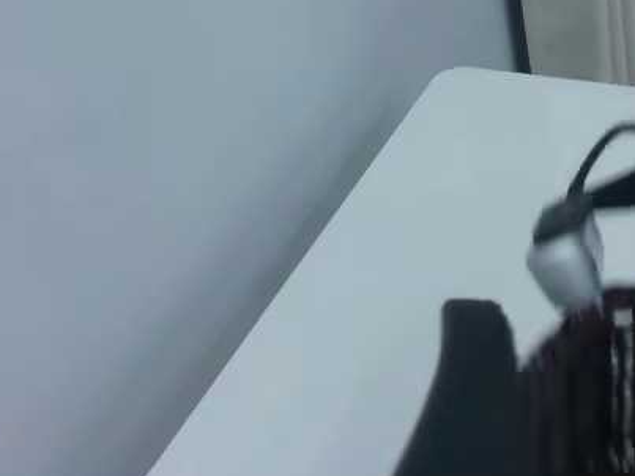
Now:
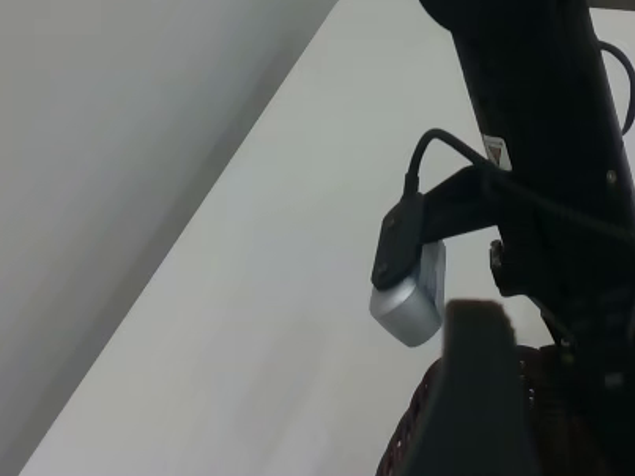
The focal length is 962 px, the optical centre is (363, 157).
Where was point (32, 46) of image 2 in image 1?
[151, 107]
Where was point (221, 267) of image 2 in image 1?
[316, 329]
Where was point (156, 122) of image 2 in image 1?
[259, 183]
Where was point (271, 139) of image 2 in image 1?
[370, 205]
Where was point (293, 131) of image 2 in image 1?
[391, 198]
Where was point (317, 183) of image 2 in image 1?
[413, 251]
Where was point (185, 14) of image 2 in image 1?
[292, 81]
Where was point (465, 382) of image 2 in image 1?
on the gripper
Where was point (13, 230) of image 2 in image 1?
[121, 282]
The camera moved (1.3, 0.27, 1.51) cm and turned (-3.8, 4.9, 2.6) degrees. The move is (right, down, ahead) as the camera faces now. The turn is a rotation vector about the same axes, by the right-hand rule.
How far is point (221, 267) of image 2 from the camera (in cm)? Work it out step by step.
Match in image 1: (316, 329)
Lens distortion: small
Without the rotation = (316, 329) rotated by (3.8, -4.9, -2.6) degrees = (240, 269)
Parallax in x = 240 - 221 = 19 px
Pixels from centre = 240 - 363 = -123 px
Depth = (focal length × move right - pixels from centre × move ahead) / parallax = (962 × 1.3 - (-123) × 1.51) / 19 = (1250.6 - (-185.73)) / 19 = 1436.33 / 19 = 75.6 cm
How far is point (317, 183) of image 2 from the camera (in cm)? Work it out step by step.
Match in image 1: (413, 251)
Lens distortion: small
Without the rotation = (413, 251) rotated by (3.8, -4.9, -2.6) degrees = (333, 186)
Parallax in x = 333 - 317 = 16 px
Pixels from centre = 333 - 363 = -30 px
Depth = (focal length × move right - pixels from centre × move ahead) / parallax = (962 × 1.3 - (-30) × 1.51) / 16 = (1250.6 - (-45.3)) / 16 = 1295.9 / 16 = 81.0 cm
